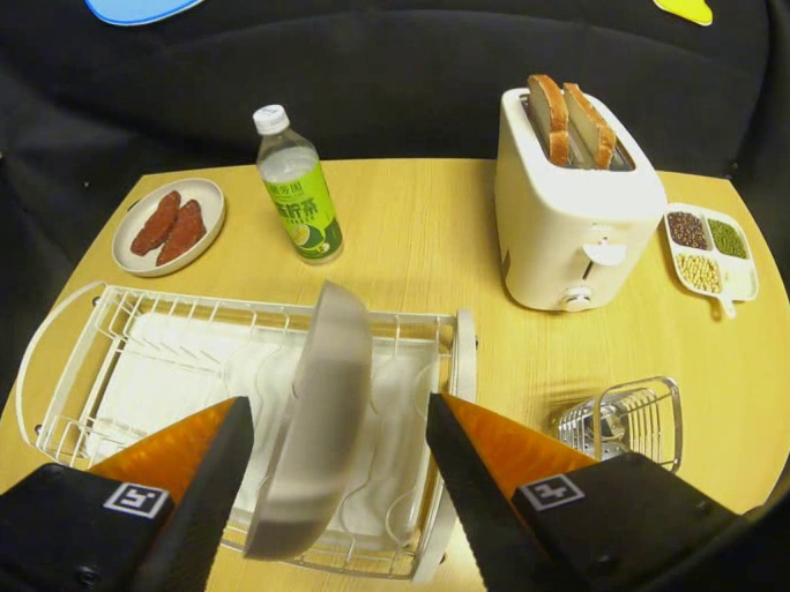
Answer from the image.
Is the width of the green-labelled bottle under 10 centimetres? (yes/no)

Yes.

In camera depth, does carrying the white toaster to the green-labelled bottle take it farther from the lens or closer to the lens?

farther

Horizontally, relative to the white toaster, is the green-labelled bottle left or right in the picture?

left

